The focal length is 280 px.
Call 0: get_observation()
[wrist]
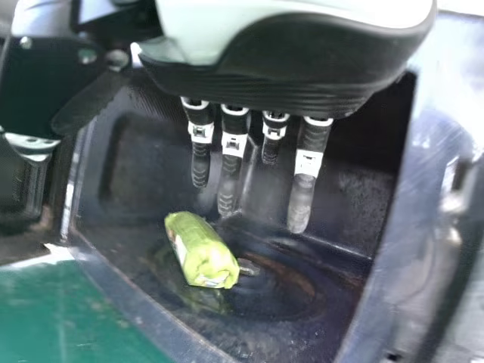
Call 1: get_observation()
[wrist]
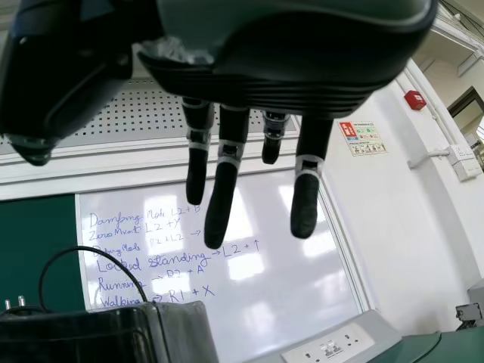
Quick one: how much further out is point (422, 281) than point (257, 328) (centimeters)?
12.6
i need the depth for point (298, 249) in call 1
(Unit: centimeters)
61.0
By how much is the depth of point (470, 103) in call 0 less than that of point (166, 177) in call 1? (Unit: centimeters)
51.5
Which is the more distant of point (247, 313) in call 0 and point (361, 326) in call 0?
point (247, 313) in call 0
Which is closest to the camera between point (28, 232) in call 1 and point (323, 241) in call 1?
point (28, 232) in call 1
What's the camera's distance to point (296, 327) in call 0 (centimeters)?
21.1
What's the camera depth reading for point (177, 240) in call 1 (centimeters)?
55.0
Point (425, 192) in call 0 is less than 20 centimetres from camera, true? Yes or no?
Yes.
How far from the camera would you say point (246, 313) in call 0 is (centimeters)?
22.2
